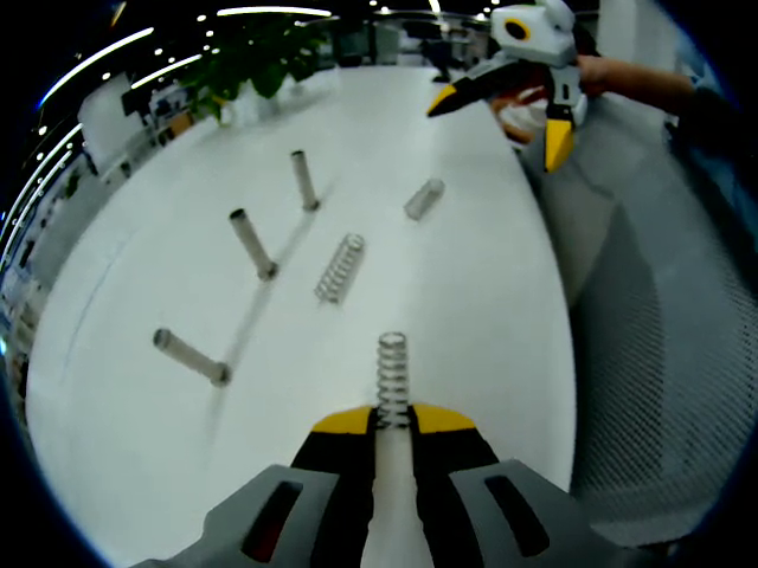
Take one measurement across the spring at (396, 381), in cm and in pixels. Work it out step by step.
Real size ~ 1.6 cm
Opposite edges: (378, 381), (408, 381)
Size in the image = 408 - 378 = 30 px
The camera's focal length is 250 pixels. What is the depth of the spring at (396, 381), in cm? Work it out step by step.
Distance = focal length * real size / size in the image = 250 * 1.6 / 30 = 13.3 cm
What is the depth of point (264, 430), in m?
0.112
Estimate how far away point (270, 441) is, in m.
0.109
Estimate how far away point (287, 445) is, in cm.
10.8
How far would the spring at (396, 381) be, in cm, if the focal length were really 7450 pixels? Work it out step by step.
Distance = focal length * real size / size in the image = 7450 * 1.6 / 30 = 397.3 cm
